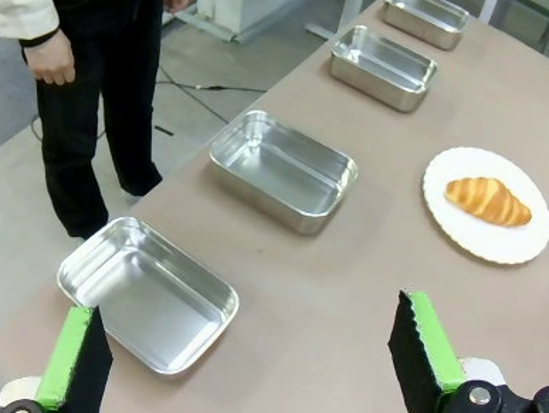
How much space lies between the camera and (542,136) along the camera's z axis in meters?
0.900

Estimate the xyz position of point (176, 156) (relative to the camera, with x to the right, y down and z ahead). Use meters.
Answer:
(-0.367, -0.186, 1.908)

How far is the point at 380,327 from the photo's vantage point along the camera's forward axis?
61.1cm

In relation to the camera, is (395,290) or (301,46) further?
(301,46)

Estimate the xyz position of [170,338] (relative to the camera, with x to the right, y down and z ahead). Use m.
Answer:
(-0.114, 0.150, 0.559)

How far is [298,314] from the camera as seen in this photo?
23.83 inches

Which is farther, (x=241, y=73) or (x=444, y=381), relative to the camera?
(x=241, y=73)

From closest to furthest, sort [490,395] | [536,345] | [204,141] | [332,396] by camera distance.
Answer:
[490,395], [332,396], [536,345], [204,141]

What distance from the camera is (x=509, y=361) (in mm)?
604

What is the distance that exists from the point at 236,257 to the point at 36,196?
52.34 inches

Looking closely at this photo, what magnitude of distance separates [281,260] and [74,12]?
2.103ft

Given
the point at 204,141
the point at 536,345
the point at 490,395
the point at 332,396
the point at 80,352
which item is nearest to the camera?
the point at 490,395

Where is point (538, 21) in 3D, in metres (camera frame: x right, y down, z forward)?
(1.780, -1.172, 2.952)

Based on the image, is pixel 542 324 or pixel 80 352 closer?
pixel 80 352

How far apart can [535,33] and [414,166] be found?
105.74 inches

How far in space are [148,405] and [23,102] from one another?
6.093 feet

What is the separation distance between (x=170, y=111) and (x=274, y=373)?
1.661 meters

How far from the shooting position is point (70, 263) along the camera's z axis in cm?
53.2

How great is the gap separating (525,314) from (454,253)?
0.136 metres

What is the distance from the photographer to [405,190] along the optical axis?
757mm

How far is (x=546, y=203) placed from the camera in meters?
0.791

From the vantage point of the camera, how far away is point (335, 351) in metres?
0.583

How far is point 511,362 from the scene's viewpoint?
1.978 feet
